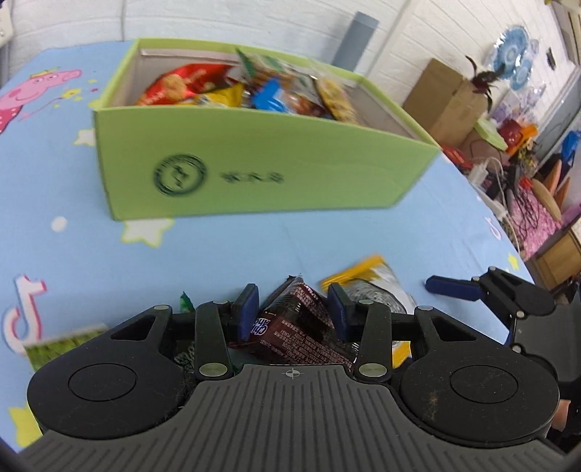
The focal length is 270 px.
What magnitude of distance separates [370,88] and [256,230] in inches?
9.37

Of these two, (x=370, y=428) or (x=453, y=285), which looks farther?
(x=453, y=285)

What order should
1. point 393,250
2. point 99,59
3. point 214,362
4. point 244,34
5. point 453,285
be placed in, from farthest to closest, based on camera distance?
point 244,34, point 99,59, point 393,250, point 453,285, point 214,362

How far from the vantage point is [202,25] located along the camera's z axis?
0.441m

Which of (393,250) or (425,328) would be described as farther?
(393,250)

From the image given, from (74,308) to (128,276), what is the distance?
0.044 metres

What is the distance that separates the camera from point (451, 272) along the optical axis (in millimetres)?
271

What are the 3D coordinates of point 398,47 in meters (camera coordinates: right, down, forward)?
(0.307, -0.543, 0.641)

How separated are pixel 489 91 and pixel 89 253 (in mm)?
1046

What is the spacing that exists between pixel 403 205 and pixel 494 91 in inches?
47.41

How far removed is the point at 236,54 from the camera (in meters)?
0.240

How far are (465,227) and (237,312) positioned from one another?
377mm

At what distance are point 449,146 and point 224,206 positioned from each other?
0.952 metres

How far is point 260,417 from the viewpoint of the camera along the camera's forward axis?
46 millimetres

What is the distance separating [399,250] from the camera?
257 millimetres

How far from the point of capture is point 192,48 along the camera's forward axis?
8.52 inches

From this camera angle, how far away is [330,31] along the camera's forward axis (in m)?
0.556

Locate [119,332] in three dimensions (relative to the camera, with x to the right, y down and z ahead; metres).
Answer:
(-0.060, 0.035, 0.073)

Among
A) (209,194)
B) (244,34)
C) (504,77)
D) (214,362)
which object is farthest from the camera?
(504,77)

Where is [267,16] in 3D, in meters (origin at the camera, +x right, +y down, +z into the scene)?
(-0.067, -0.479, 0.477)

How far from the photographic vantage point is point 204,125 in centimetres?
13.8

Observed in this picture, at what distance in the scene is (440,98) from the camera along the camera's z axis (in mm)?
716

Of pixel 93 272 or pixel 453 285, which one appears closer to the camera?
pixel 93 272
